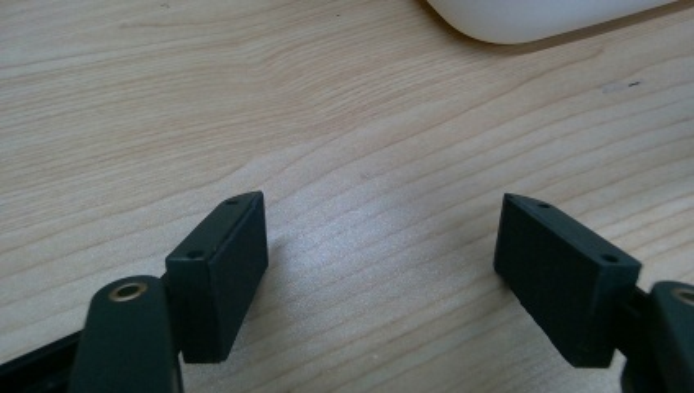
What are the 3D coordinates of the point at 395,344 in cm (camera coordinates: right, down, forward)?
(1.3, 4.0, 9.7)

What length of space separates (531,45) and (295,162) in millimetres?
116

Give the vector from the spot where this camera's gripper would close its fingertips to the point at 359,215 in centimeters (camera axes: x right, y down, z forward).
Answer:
(-0.6, -0.1, 0.2)

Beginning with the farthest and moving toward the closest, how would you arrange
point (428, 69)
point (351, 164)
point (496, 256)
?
point (428, 69) > point (351, 164) > point (496, 256)

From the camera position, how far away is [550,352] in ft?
0.313

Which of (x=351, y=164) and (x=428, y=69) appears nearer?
(x=351, y=164)

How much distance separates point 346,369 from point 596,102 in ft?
0.446

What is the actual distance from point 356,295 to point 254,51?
0.110 metres

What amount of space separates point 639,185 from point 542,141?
0.111ft

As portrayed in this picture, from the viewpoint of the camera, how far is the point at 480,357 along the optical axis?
3.75 inches

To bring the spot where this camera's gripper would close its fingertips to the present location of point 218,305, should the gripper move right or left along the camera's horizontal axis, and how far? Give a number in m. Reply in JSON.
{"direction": "left", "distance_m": 0.033}

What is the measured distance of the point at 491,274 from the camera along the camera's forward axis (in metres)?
0.106

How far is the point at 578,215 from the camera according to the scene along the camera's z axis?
0.115 metres

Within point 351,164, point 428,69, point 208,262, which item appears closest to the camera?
point 208,262

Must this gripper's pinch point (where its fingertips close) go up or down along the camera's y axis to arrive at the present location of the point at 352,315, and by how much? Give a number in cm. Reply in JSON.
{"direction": "down", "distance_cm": 2.6}

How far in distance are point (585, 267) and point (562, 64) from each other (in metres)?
0.118

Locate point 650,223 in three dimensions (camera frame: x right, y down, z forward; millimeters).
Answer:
(98, 9, 113)

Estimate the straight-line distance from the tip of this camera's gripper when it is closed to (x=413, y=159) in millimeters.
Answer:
27

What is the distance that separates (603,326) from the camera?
0.211ft

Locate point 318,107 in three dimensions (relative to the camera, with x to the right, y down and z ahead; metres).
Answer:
(-0.011, -0.034, 0.136)

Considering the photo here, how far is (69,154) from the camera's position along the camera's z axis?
12.5 cm

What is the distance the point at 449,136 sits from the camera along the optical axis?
0.130 m

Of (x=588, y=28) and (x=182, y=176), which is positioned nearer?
(x=182, y=176)

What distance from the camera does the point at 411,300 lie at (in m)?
0.102

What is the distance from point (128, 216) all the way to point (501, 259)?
0.378ft

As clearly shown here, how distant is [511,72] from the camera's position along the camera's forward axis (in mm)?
146
